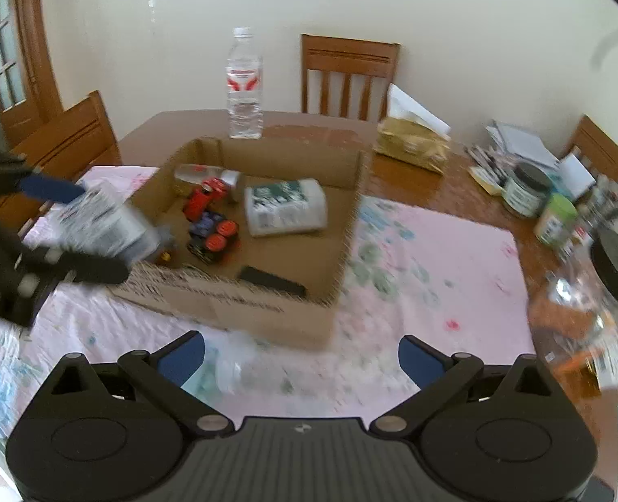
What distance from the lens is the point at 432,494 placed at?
0.033m

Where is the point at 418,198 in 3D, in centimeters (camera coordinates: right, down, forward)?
(16.6, -8.1, 43.4)

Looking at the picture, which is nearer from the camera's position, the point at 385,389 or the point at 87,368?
the point at 87,368

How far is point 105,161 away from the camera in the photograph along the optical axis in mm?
518

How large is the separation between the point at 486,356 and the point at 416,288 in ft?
0.360

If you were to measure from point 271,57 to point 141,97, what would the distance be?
2.612ft

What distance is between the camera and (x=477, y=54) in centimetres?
90.4

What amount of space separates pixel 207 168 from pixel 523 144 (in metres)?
1.173

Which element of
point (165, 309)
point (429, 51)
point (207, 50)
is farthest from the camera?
point (207, 50)

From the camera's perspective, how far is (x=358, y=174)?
1.301 feet

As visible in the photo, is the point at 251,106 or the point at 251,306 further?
the point at 251,106

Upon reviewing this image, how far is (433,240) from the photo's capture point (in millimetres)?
368

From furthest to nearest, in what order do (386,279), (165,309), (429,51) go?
(429,51) → (386,279) → (165,309)

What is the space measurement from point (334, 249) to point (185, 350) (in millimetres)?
231

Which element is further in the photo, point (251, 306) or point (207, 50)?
point (207, 50)

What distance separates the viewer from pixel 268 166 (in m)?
0.419

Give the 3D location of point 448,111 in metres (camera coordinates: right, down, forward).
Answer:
(0.612, -0.618, 1.128)

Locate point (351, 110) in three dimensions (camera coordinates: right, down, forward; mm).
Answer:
(181, -600, 1179)

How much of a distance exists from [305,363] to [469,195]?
1.284 ft

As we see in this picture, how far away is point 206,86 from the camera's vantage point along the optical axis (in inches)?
49.86

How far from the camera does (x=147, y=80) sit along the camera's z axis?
1257mm

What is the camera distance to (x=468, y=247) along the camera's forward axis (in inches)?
14.33

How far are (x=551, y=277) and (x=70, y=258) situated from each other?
1.660ft
